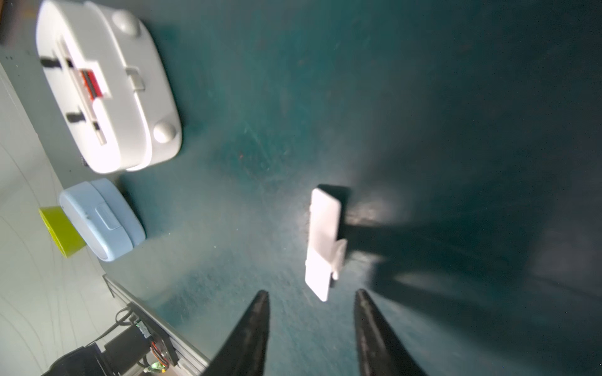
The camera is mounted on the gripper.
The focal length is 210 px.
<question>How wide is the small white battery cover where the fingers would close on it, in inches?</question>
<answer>0.8</answer>
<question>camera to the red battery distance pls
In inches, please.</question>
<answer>4.7</answer>
